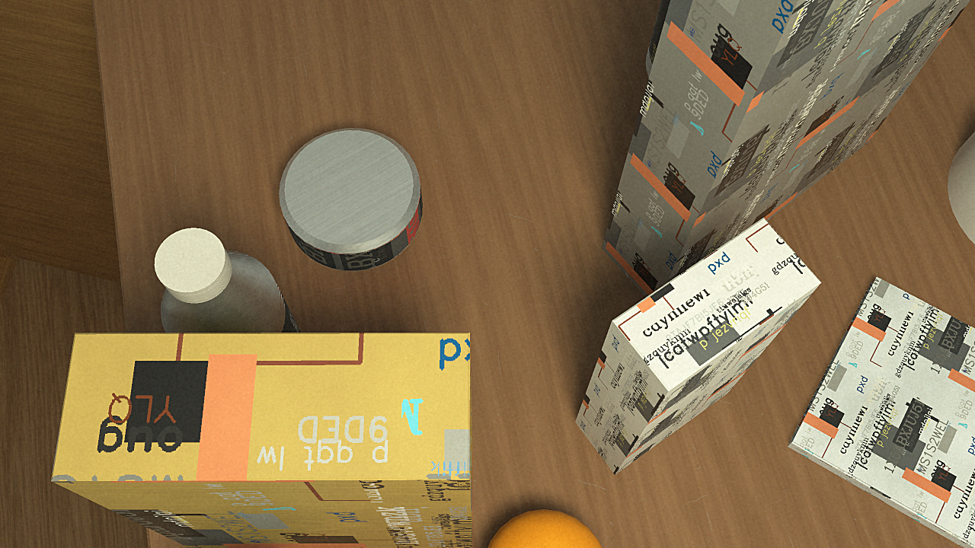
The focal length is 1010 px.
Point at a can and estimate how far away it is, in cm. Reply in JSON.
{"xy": [351, 199], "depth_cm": 59.9}
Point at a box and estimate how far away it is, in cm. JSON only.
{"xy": [691, 342], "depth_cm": 41.8}
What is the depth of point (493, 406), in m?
0.587
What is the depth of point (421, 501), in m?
0.416
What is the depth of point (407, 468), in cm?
37.3
